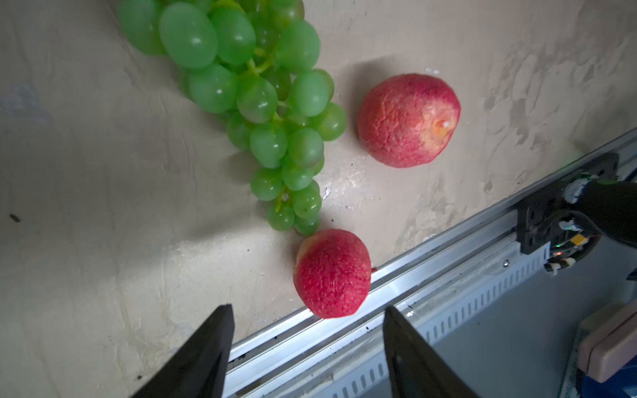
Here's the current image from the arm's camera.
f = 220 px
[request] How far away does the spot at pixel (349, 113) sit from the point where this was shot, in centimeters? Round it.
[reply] 17 centimeters
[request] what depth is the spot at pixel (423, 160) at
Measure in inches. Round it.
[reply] 6 inches
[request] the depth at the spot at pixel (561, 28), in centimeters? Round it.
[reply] 23 centimeters
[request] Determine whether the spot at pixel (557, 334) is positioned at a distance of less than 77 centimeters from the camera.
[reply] Yes
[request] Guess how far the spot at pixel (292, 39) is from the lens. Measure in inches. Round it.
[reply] 4 inches
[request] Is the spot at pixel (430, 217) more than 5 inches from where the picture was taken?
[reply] Yes
